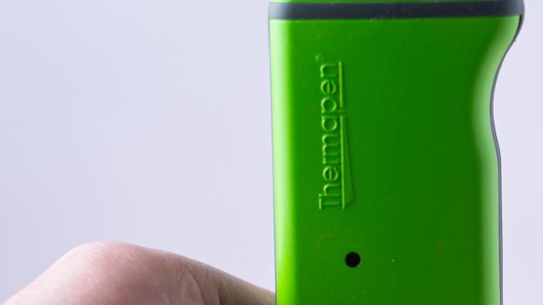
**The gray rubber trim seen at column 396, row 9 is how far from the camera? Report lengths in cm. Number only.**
48.2

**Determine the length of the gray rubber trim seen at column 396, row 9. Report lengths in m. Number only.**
0.049

